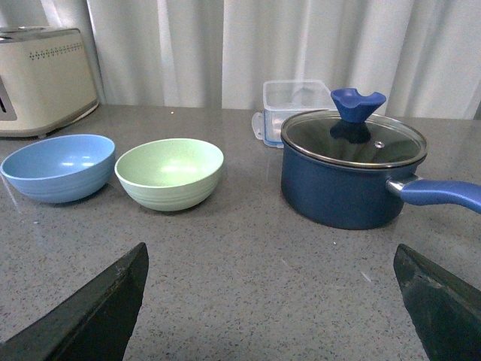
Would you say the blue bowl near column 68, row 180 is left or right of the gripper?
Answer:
Should be left.
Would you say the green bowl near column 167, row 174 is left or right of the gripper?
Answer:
Should be left.
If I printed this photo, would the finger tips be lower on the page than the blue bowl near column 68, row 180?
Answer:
Yes.
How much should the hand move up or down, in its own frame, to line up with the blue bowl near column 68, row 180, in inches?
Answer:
Move the gripper 4.0 in down.
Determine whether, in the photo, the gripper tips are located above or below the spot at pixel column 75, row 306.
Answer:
The gripper tips appear above the spot at pixel column 75, row 306 in the photo.
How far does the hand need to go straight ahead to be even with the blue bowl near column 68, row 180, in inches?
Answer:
About 9.1 in along the axis.
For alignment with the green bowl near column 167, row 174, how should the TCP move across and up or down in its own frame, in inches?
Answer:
Move 4.5 in left and 5.4 in down.
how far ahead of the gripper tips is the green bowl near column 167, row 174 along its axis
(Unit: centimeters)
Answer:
Still 30.6 cm.
